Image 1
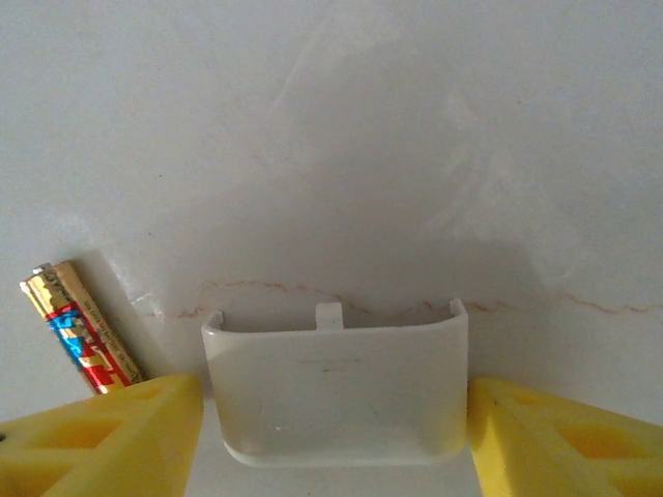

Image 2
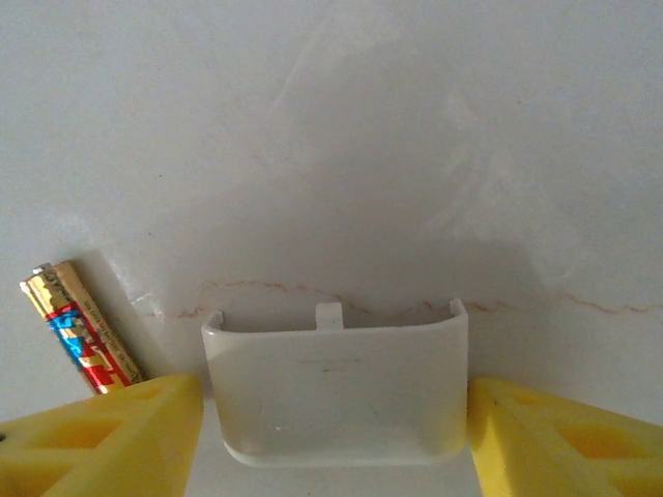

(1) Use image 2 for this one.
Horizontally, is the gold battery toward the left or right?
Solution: left
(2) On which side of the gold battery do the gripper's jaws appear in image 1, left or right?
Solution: right
